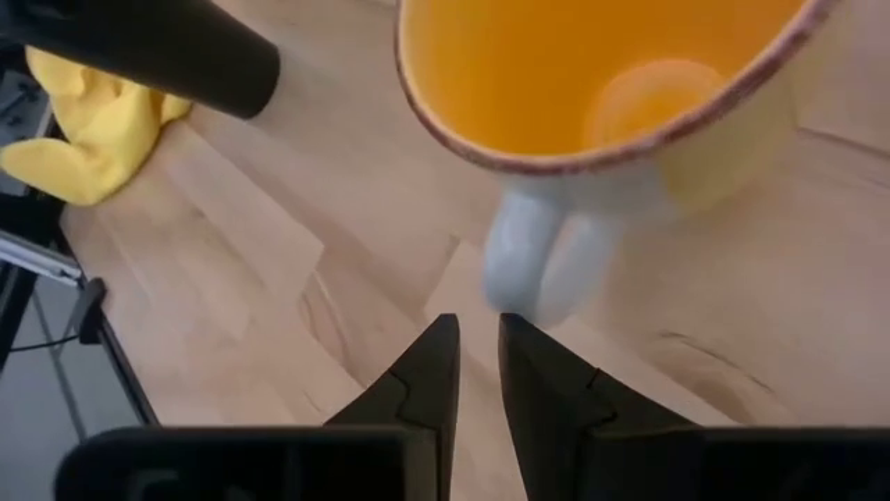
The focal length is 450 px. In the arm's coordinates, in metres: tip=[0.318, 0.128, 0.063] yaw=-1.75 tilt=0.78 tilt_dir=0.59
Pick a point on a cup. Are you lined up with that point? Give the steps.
Cup: at (613, 99)
Spot straight below the gripper: (586, 331)
Offset right in the image ≈ 0.017 m
Offset up in the image ≈ 0.089 m
Image right, in the arm's axes = (cos(yaw), sin(yaw)) = (cos(-1.75), sin(-1.75)) = (-0.178, -0.984)
Image up, in the arm's axes = (-sin(yaw), cos(yaw)) = (0.984, -0.178)
Move = offset right × image right + offset up × image up = 0.017 × (-0.178, -0.984) + 0.089 × (0.984, -0.178) = (0.085, -0.033) m
Goal = tip + move = (0.318, 0.128) + (0.085, -0.033) = (0.403, 0.095) m
Distance to move = √(0.085² + (-0.033)²) = 0.091 m
Lined up (within 0.02 m)? 0.091 ≥ 0.02, so no
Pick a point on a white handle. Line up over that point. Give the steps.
White handle: at (523, 265)
Spot straight below the gripper: (586, 331)
Offset right in the image ≈ 0.007 m (measured parallel to the ground, though from here the point appears left of the landing spot)
Offset up in the image ≈ 0.016 m
Image right, in the arm's axes = (cos(yaw), sin(yaw)) = (cos(-1.75), sin(-1.75)) = (-0.178, -0.984)
Image up, in the arm's axes = (-sin(yaw), cos(yaw)) = (0.984, -0.178)
Move = offset right × image right + offset up × image up = 0.007 × (-0.178, -0.984) + 0.016 × (0.984, -0.178) = (0.014, -0.010) m
Goal = tip + move = (0.318, 0.128) + (0.014, -0.010) = (0.332, 0.118) m
Distance to move = √(0.014² + (-0.010)²) = 0.017 m
Lined up before the move (within 0.02 m)? 0.017 < 0.02, so yes
